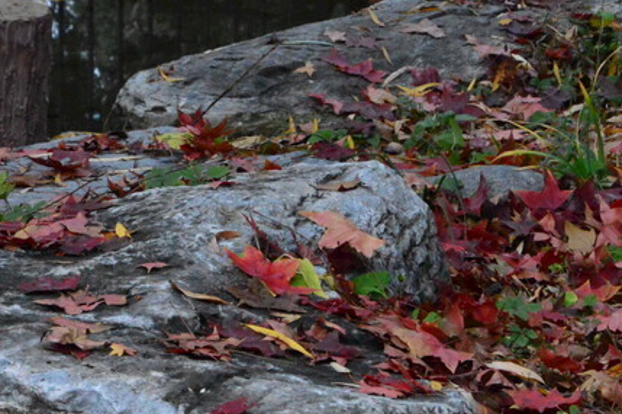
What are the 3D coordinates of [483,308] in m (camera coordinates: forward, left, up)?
(3.54, -0.45, -0.26)

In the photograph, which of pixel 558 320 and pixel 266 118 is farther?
pixel 266 118

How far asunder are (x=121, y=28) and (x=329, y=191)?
4292mm

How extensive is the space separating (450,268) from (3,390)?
1.51 m

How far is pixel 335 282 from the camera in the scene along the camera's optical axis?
3422mm

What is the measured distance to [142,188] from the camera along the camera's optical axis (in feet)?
13.3

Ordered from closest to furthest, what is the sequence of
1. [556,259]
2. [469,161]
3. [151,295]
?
[151,295] < [556,259] < [469,161]

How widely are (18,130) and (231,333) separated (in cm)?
255

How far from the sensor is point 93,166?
4492 mm

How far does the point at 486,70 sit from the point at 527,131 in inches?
29.4

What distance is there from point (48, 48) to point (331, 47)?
3.92ft

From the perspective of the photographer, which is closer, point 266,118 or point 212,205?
point 212,205

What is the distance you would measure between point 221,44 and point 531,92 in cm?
240

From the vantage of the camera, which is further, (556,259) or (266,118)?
(266,118)

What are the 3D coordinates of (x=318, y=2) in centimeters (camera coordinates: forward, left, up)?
(789, -4, 117)

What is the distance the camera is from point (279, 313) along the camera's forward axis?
3210 mm

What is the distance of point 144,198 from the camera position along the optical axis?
373cm

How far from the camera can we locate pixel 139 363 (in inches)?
113

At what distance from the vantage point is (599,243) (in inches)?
161

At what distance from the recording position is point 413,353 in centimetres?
311

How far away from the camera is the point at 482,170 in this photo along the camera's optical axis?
447 centimetres

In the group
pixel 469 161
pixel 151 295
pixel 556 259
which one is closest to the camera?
pixel 151 295

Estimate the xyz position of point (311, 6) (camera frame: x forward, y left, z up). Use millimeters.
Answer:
(7830, -3, 1132)
